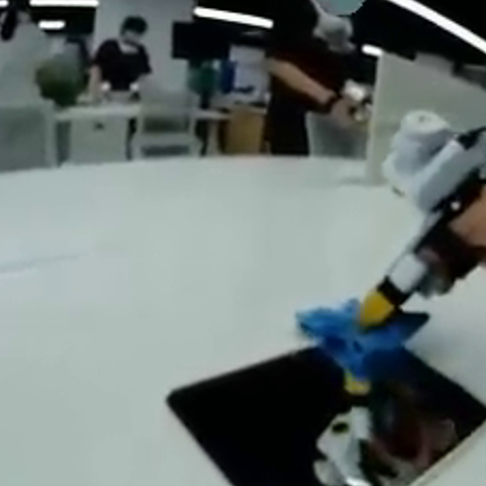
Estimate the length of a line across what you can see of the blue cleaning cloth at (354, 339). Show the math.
Actual size ~ 9.6 cm
Opposite edges: (300, 329), (401, 348)
Size in the image = sqrt((401 - 300)**2 + (348 - 329)**2) = 103 px
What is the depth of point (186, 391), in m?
0.336
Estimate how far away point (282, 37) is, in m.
1.506
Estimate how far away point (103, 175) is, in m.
1.009
